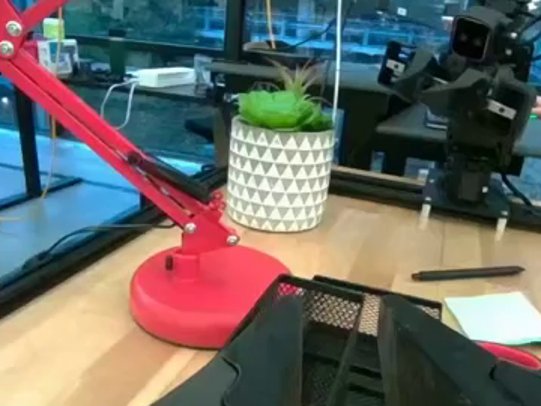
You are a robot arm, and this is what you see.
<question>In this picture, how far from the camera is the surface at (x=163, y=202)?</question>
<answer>Looking through the camera, the surface at (x=163, y=202) is about 39.2 cm away.</answer>
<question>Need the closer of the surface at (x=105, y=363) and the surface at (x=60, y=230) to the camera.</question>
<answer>For the surface at (x=105, y=363) versus the surface at (x=60, y=230), closer to the camera is the surface at (x=105, y=363).</answer>
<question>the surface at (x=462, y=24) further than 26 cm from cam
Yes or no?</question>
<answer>yes</answer>
